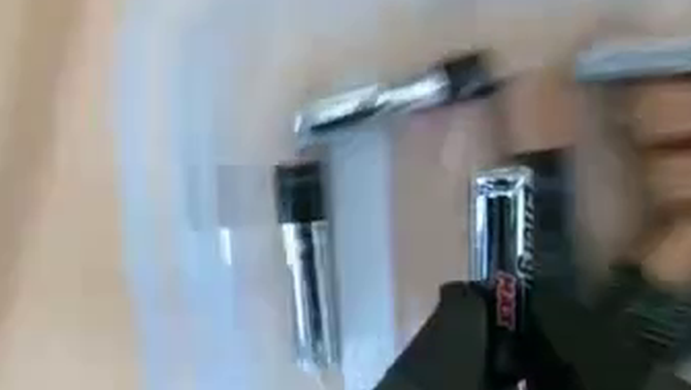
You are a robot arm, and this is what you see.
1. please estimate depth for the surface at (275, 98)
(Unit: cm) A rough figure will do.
Roughly 15cm.
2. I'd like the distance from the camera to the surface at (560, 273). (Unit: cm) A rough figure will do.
Roughly 15cm.
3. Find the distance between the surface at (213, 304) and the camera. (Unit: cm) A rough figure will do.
Roughly 15cm.
